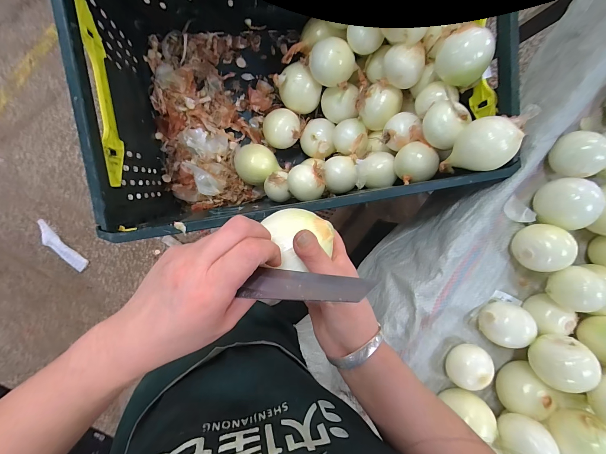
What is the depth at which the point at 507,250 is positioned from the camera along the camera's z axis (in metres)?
0.448

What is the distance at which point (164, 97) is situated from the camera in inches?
22.07

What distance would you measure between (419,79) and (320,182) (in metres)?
0.253

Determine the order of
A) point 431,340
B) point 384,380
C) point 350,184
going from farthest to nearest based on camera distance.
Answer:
1. point 350,184
2. point 431,340
3. point 384,380

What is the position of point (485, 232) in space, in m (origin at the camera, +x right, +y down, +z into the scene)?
(0.284, 0.008, 0.429)

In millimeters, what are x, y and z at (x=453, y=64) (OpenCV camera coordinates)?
(228, -246, 417)

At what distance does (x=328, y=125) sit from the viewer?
58.2 cm

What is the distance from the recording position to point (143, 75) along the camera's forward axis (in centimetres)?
54.6

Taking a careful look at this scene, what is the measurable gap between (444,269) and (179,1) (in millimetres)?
646

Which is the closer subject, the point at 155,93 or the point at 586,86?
the point at 586,86

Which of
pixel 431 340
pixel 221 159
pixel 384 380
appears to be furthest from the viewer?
pixel 221 159

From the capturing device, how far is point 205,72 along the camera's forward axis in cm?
60.0

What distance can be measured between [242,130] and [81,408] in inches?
22.02

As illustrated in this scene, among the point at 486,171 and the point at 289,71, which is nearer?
the point at 486,171

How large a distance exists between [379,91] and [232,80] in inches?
12.76

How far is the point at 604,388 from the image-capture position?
375mm

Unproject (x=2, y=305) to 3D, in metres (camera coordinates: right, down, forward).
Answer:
(-1.206, 0.317, 1.107)

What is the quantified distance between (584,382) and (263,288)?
18.91 inches

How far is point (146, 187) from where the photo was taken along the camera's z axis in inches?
19.86

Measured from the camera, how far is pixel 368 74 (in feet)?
1.761

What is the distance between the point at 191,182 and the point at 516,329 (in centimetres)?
64.3

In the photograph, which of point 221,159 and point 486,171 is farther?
point 221,159

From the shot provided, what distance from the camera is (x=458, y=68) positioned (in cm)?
41.6
